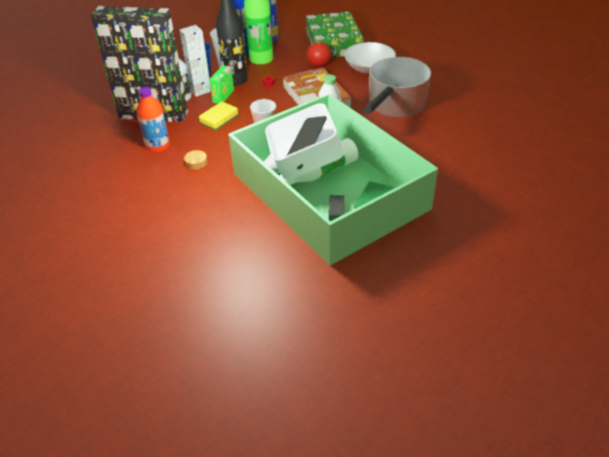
Guess how far the bottle seen at (152, 121) is from the lens. In metres, please. approximately 1.58 metres
camera to the sponge seen at (218, 116) distance pls
In metres, please. approximately 1.71 metres
From where this photo was taken, how far away is the bowl seen at (366, 55), in metres? approximately 1.97 metres
